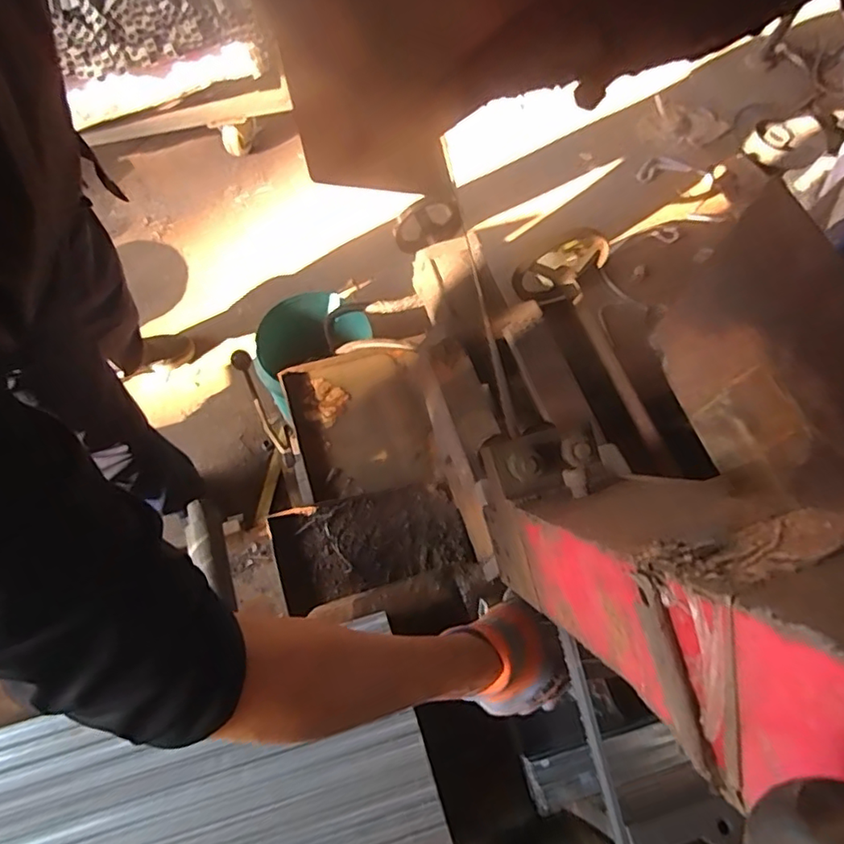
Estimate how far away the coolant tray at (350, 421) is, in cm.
98.5
